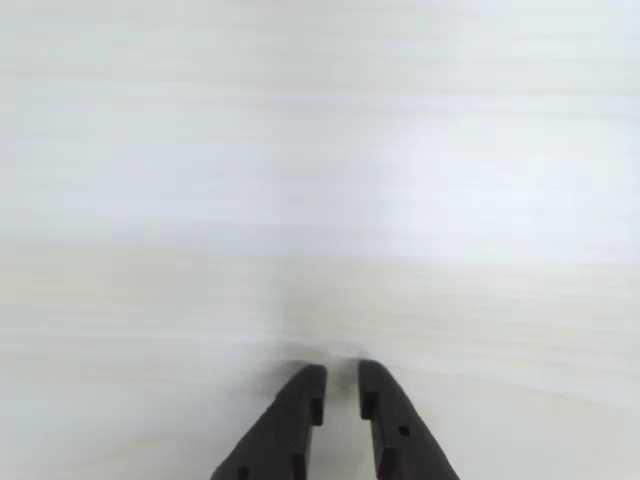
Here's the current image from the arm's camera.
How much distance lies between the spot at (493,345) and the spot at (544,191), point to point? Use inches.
Just about 2.2 inches.
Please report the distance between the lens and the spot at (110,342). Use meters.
Looks like 0.133 meters.
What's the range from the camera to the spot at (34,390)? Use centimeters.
13.6 centimeters from the camera.
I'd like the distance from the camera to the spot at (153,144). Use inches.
Maybe 5.0 inches.
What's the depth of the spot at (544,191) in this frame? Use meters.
0.118 meters from the camera.
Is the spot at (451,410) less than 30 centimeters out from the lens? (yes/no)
Yes
